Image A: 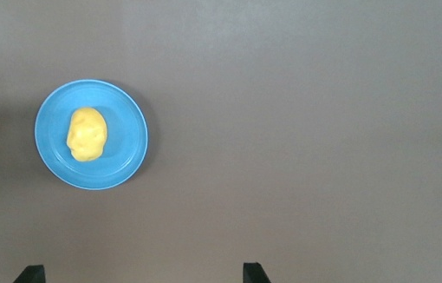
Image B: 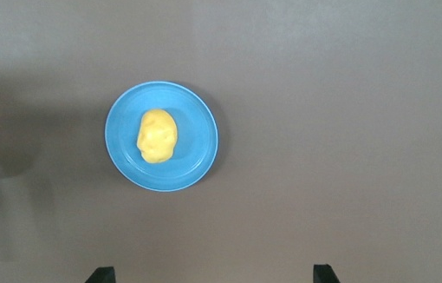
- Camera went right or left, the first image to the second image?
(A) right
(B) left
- (B)
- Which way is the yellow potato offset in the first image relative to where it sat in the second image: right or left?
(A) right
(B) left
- (B)
